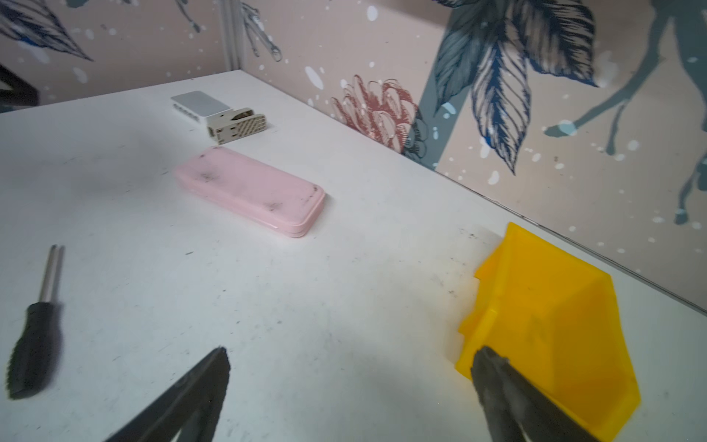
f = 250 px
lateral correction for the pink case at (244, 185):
Left.
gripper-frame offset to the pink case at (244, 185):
Left: 14.7 cm, down: 3.1 cm, forward: 26.8 cm.
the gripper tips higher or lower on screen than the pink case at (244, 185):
Lower.
